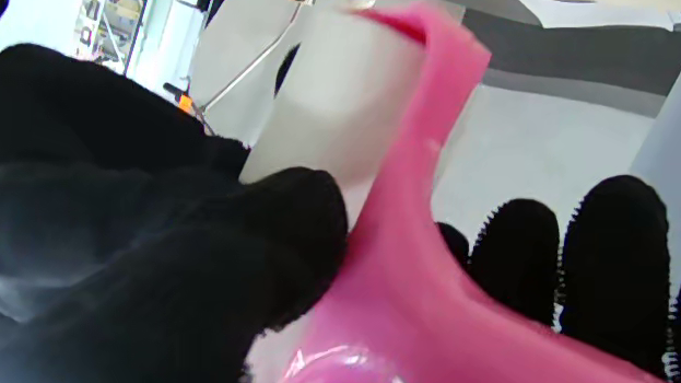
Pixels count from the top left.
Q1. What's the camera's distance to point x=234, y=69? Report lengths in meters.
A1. ~1.003 m

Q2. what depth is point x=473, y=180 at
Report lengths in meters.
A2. ~0.711 m

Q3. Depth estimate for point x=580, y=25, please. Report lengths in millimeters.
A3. ~646 mm

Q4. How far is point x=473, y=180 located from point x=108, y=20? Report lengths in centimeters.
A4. ~464.4 cm

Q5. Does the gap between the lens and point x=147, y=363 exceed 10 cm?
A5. No

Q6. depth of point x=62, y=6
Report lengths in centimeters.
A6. ~441.7 cm

